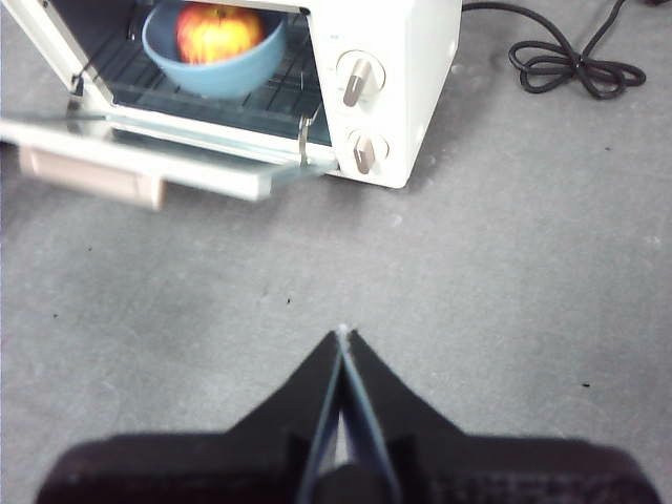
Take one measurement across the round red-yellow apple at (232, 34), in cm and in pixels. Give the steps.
Actual size: about 7.4 cm
Edge pixels: (176, 34), (265, 34)
Apparent size = 265 - 176 = 89 px
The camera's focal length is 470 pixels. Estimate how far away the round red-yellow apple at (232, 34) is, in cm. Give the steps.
Distance from the camera = focal length * actual size / apparent size = 470 * 7.4 / 89 = 39.1 cm
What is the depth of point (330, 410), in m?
0.097
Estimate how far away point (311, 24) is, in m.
0.318
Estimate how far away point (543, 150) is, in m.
0.479
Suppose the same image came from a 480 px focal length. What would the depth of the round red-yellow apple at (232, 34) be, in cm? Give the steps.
Distance from the camera = focal length * actual size / apparent size = 480 * 7.4 / 89 = 39.9 cm
